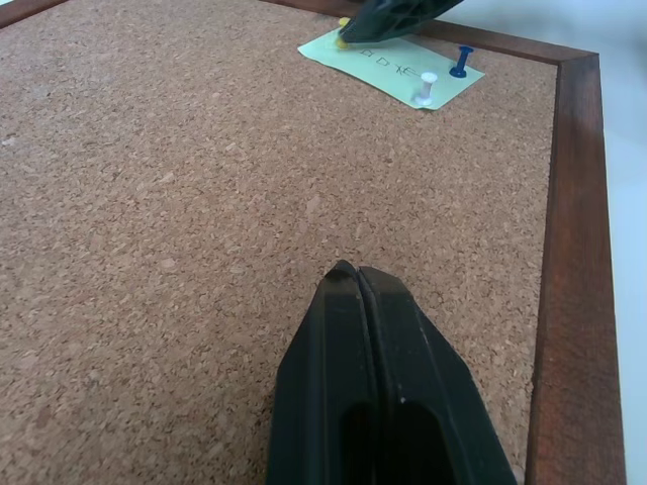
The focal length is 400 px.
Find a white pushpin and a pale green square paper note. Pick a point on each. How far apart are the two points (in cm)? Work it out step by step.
White pushpin: pixel (430, 78), depth ≈ 15.9 cm
Pale green square paper note: pixel (391, 65), depth ≈ 18.6 cm
Gap in the image plane ≈ 2.1 cm
Depth gap = 18.6 - 15.9 = 2.7 cm
Total distance = √(gap in the image plane² + depth gap²) = √(2.1² + 2.7²) = 3.4 cm
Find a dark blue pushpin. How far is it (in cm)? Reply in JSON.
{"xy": [457, 71], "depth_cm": 18.2}
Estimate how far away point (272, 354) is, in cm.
9.3
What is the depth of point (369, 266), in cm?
10.4
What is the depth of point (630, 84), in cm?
19.0
